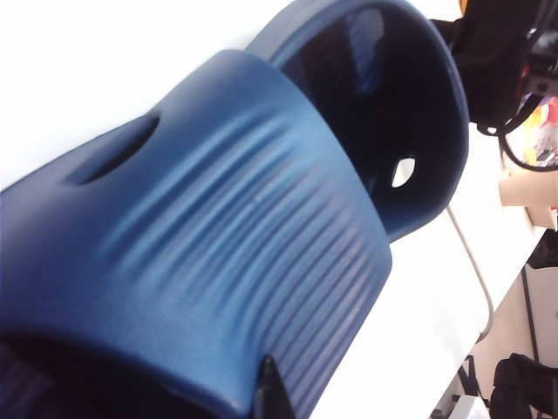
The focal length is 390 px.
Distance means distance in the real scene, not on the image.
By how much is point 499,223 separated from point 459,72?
20.68 inches

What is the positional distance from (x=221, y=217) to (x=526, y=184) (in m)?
0.73

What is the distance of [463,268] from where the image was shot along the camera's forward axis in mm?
505

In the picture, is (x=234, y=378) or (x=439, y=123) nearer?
(x=234, y=378)

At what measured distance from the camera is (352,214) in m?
0.12

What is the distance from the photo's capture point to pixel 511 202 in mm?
713

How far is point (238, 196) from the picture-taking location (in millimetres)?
98

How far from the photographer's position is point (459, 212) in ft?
1.71

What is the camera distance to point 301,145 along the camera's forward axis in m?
0.11

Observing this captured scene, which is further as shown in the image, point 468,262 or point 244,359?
point 468,262

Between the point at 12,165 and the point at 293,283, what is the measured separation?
101 millimetres

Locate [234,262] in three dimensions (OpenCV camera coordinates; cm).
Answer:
(-1.3, 1.3, 9.6)

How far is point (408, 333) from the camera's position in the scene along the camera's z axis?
358 mm

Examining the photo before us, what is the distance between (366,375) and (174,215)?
9.92 inches

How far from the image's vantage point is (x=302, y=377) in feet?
0.36

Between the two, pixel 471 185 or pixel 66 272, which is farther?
pixel 471 185

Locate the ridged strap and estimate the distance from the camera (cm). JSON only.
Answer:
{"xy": [262, 253], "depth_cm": 10.2}

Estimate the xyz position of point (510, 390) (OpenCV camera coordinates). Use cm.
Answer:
(120.0, 96.4, 212.6)
